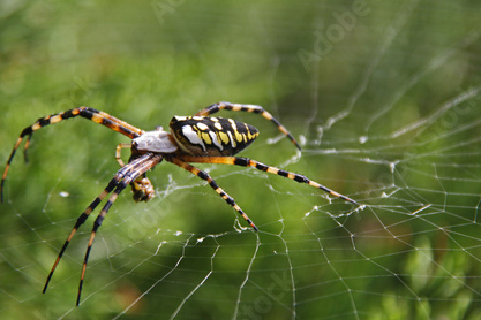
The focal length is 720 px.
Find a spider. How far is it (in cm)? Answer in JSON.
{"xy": [170, 150], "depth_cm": 13.2}
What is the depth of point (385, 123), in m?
0.153
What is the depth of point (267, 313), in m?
0.109
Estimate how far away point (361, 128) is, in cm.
16.1
